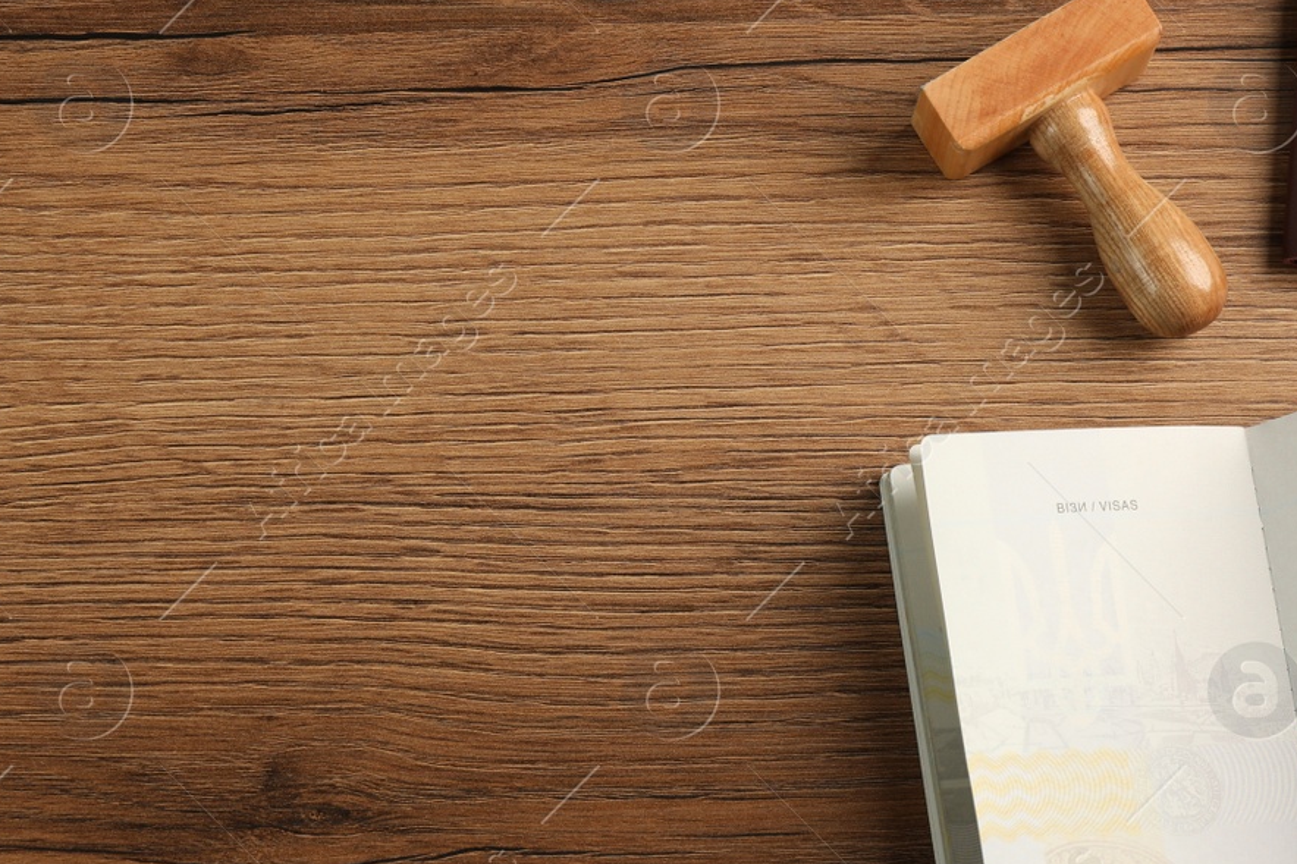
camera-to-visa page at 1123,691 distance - 42 cm
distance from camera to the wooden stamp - 44 cm
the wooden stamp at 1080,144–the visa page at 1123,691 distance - 13 cm
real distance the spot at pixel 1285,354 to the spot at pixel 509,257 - 19 cm
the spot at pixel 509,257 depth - 45 cm
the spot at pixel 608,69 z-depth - 46 cm
